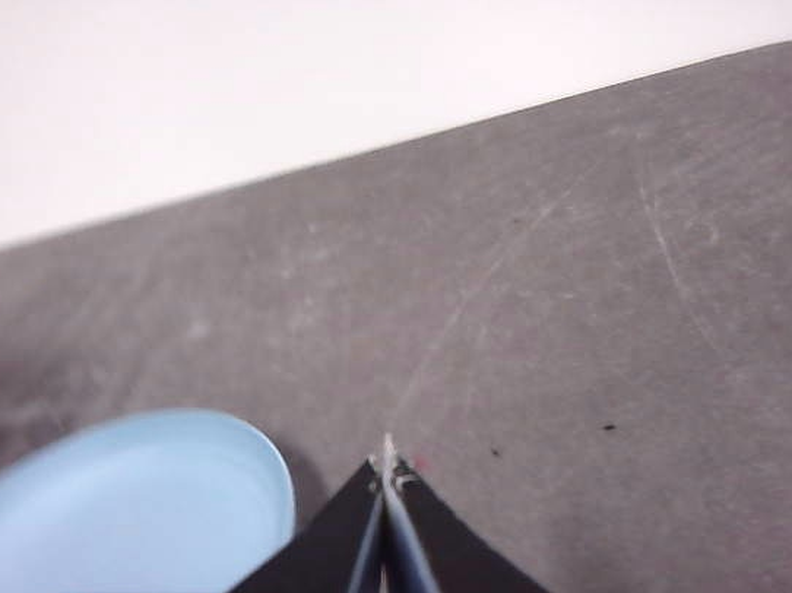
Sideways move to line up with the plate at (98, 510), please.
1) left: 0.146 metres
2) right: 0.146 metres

1)

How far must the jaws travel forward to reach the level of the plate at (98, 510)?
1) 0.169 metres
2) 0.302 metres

1)

